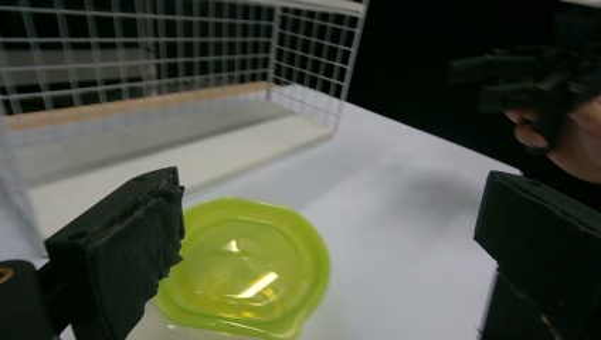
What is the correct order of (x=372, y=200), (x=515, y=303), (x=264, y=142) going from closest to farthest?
(x=515, y=303), (x=372, y=200), (x=264, y=142)

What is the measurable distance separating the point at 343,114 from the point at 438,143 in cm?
17.9

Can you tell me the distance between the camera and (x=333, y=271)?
25.9 cm

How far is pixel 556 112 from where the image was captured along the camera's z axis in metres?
0.292

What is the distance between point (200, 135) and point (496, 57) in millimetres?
355

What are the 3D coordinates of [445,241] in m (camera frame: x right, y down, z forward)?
(0.149, 0.073, 0.315)

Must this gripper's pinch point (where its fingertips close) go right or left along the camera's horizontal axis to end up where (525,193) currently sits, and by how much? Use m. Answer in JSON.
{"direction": "right", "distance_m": 0.045}

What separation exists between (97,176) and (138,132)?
0.098 metres

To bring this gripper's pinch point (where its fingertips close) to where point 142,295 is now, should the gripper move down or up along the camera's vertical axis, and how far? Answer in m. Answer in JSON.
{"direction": "down", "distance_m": 0.022}

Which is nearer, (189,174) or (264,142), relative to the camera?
(189,174)

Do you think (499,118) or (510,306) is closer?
(510,306)

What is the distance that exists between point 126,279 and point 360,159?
398mm

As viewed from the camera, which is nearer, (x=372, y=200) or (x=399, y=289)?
(x=399, y=289)

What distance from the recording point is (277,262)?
19.1 cm

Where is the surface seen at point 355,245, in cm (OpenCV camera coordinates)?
(5.1, 7.1, 29.0)

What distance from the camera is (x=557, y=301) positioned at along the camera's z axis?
6.4 centimetres

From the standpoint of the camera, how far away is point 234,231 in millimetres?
202

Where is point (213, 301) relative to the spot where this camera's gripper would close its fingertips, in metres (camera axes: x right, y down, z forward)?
(-0.057, 0.064, 0.054)

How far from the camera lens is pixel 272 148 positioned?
1.318 feet

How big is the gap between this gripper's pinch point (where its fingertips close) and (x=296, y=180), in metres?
0.255

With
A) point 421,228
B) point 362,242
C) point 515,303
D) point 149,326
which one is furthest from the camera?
point 421,228

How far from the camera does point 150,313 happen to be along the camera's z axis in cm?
20.0

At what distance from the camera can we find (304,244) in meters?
0.204

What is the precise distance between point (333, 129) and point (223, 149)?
0.611ft

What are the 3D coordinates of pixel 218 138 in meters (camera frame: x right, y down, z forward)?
(-0.106, -0.042, 0.399)

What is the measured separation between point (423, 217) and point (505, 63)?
0.186m

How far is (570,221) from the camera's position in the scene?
0.204 ft
